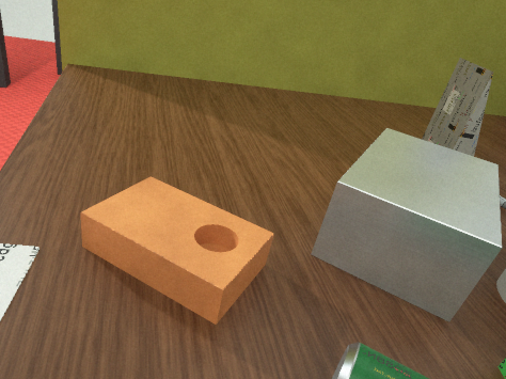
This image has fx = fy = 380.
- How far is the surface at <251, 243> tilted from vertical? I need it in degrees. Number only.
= 90
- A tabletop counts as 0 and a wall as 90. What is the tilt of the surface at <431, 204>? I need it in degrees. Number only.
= 0
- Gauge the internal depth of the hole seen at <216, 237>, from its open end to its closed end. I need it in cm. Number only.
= 2.1
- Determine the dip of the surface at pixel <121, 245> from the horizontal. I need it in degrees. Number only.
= 90
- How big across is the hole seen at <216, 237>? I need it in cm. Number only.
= 3.7
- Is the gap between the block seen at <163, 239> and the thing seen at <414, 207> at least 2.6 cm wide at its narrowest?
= yes
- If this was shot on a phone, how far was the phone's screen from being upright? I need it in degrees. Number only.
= 29
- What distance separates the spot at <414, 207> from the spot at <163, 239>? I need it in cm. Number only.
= 20.5
